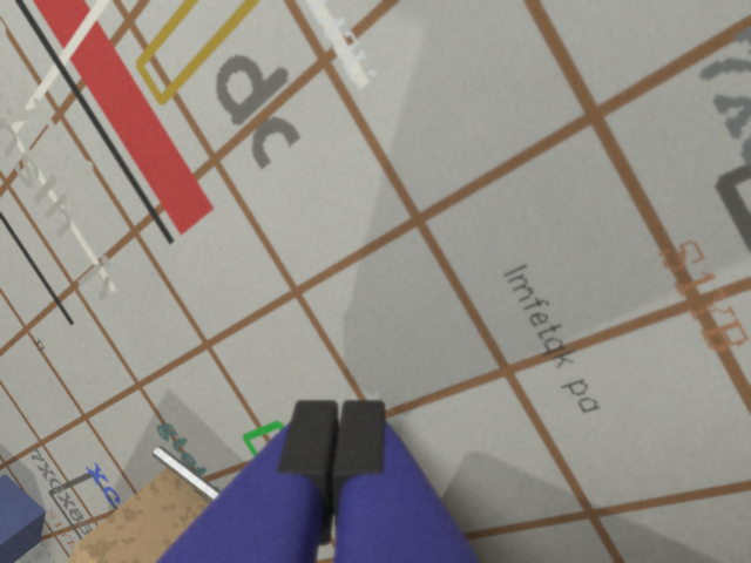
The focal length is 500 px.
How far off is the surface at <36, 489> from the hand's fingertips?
Something like 6.9 in.
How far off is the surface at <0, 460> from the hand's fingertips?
Something like 7.5 in.
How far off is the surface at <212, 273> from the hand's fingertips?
Something like 2.1 in.
